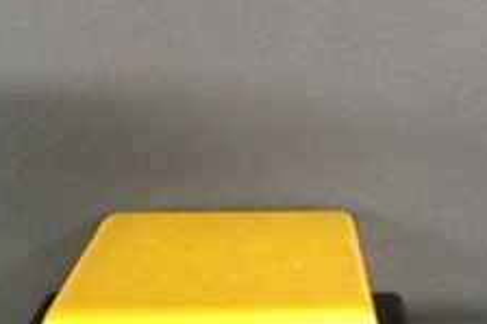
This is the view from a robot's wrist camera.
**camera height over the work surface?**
approx. 16.8 centimeters

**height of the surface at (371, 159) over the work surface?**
approx. 0.0 centimeters

